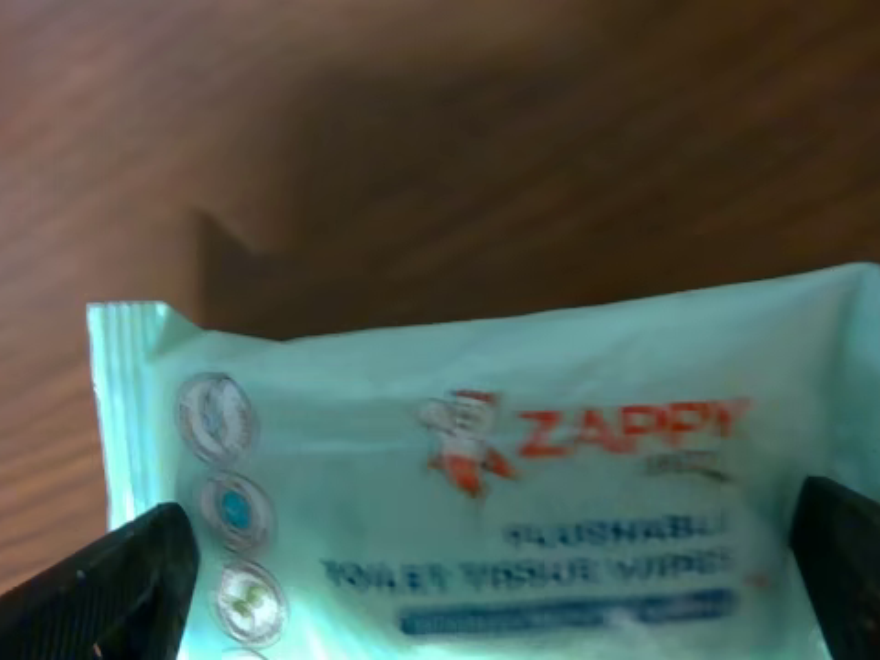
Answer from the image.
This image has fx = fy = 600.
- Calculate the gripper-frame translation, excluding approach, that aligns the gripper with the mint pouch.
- right by 3 millimetres, then up by 13 millimetres
